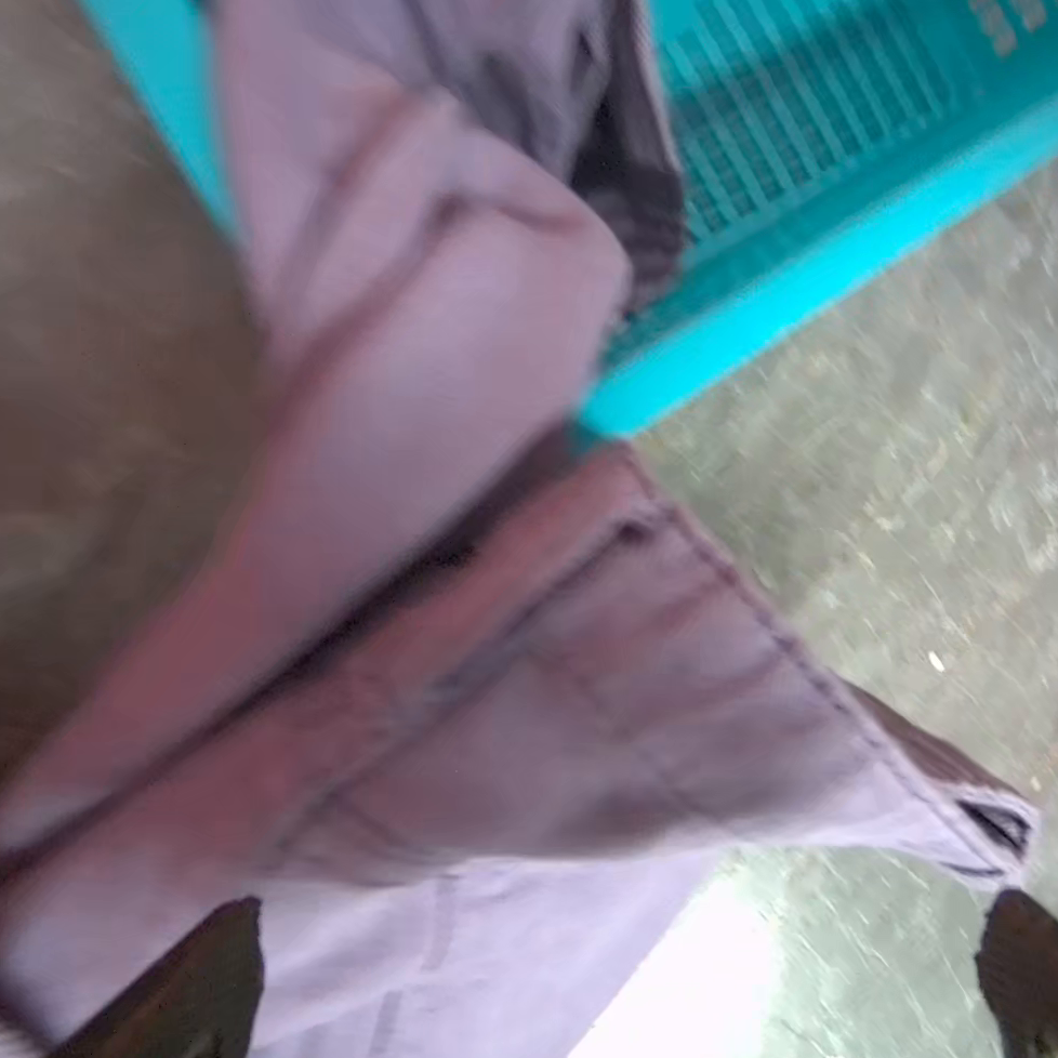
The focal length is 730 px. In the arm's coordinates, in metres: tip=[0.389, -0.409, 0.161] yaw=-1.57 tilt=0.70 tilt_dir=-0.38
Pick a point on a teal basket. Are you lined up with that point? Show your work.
Teal basket: pixel (908, 31)
Where the gripper would land, going straight down: (564, 879)
Error right in the image ≈ 0.178 m
Error up in the image ≈ 0.290 m
Image right, in the arm's axes = (cos(yaw), sin(yaw)) = (cos(-1.57), sin(-1.57)) = (0.001, -1.000)
Image up, in the arm's axes = (-sin(yaw), cos(yaw)) = (1.000, 0.001)
Move = error right × image right + error up × image up = 0.178 × (0.001, -1.000) + 0.290 × (1.000, 0.001) = (0.290, -0.178) m
Goal = tip + move = (0.389, -0.409) + (0.290, -0.178) = (0.679, -0.587) m
Length of the move = √(0.290² + (-0.178)²) = 0.340 m
Lined up (within 0.02 m)? 0.340 ≥ 0.02, so no
